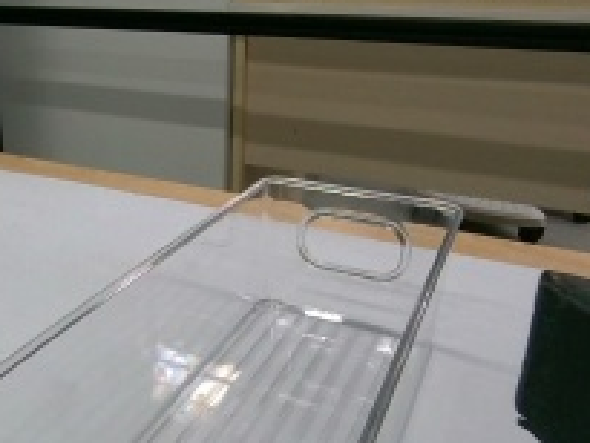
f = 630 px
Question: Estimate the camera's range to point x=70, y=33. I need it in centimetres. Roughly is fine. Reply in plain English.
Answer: Measured from the camera, point x=70, y=33 is 167 centimetres away.

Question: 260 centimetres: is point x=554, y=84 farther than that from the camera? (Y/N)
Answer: N

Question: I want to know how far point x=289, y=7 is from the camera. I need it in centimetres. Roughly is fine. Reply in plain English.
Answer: Seen from the camera, point x=289, y=7 lies at a depth of 144 centimetres.

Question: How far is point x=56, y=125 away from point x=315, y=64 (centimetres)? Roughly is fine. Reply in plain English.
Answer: The vector from point x=56, y=125 to point x=315, y=64 has a length of 81 centimetres.

